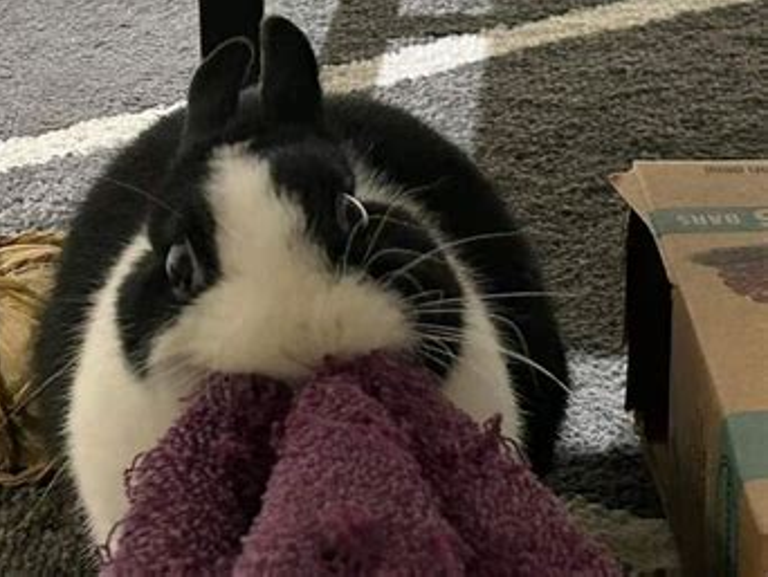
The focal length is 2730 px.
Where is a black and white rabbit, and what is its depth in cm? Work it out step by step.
Location: (284, 266)
Edge pixels: (55, 297), (526, 243)
Size in the image = √((526 - 55)² + (297 - 243)²) = 474 px
Real size ≈ 14.4 cm
Distance = focal length · real size / size in the image = 2730 · 14.4 / 474 = 82.9 cm
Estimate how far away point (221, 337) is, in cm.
77.0
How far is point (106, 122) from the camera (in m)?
1.25
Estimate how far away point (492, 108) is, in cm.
124.1
